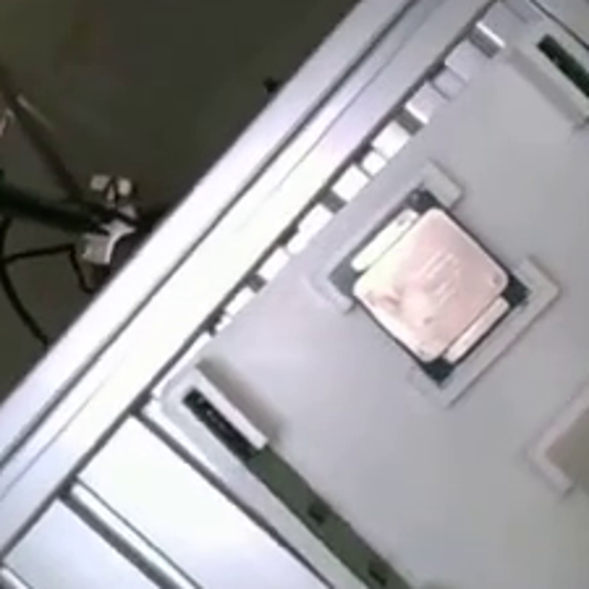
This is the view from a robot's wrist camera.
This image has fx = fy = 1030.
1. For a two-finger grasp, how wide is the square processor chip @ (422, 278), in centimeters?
5.1cm
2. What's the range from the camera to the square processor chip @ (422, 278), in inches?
13.8in
